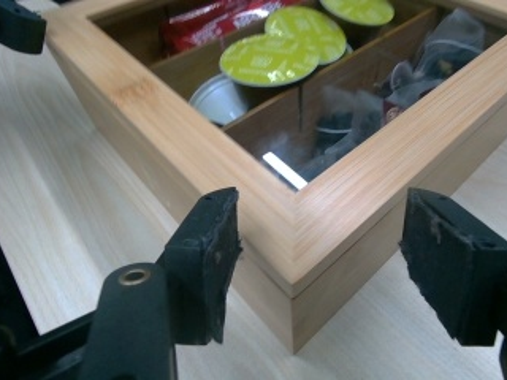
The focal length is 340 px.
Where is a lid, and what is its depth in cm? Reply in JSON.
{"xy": [266, 60], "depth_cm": 17.9}
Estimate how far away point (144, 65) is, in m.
0.256
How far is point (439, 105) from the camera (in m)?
0.149
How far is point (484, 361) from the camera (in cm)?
16.4
